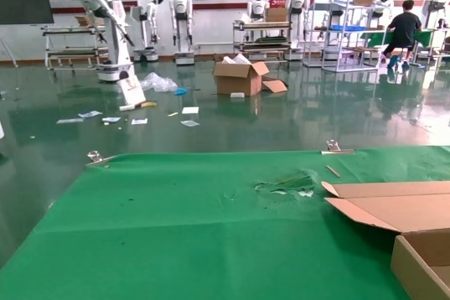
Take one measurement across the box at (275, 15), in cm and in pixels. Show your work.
Actual size: about 31.0 cm
Edges: (266, 15), (287, 15)
Apparent size = 287 - 266 = 21 px
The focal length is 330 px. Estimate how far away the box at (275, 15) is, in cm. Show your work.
Distance = focal length * actual size / apparent size = 330 * 31.0 / 21 = 487.1 cm
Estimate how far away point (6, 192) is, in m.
2.052
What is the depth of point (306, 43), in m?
5.216
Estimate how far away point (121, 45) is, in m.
4.793
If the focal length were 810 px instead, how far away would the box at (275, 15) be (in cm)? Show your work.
Distance = focal length * actual size / apparent size = 810 * 31.0 / 21 = 1195.7 cm
